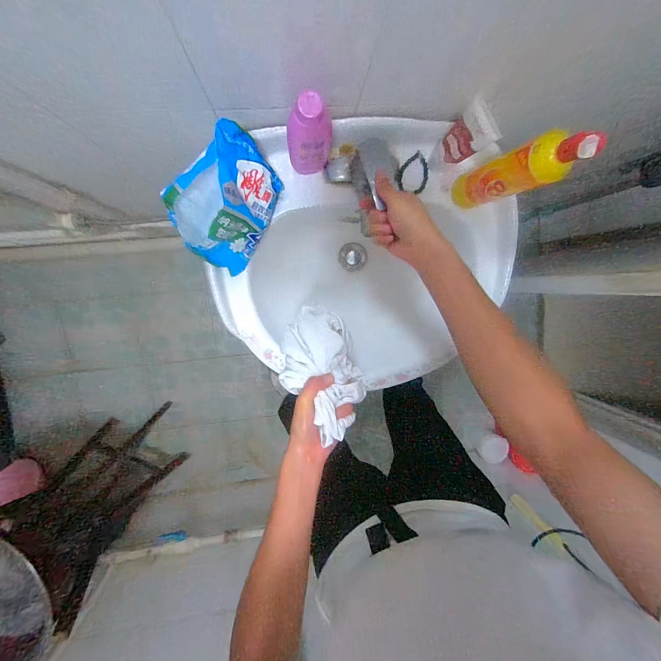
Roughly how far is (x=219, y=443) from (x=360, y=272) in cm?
119.0

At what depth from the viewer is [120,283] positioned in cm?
111.9

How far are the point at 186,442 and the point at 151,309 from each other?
2.049 ft

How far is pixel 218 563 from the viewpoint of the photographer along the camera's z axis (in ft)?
3.522

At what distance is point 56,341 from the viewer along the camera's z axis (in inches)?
40.03

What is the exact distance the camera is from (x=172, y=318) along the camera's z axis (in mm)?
1297

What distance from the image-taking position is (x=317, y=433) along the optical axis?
410 mm

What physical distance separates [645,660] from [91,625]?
4.175ft

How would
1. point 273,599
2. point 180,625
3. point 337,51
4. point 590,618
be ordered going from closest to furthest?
point 590,618
point 273,599
point 337,51
point 180,625

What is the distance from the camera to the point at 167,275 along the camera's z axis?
1.231 meters

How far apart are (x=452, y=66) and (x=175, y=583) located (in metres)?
1.671

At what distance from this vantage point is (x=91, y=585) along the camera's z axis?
903 millimetres

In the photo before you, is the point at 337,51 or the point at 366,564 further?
the point at 337,51

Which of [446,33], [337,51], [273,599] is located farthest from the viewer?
[337,51]

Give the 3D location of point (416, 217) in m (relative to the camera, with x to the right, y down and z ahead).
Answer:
(0.111, -0.146, 0.384)

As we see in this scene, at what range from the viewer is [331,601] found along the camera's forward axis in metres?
0.433

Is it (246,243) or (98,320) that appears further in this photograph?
(98,320)

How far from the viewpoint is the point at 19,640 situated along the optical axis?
71.7 centimetres

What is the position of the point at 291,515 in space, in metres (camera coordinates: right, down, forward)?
(-0.051, 0.237, 0.383)

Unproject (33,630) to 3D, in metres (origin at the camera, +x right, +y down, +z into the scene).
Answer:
(-0.726, 0.734, 0.732)

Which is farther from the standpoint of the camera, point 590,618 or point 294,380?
point 294,380

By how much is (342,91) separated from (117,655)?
1.673 meters

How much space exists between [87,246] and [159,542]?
1027mm
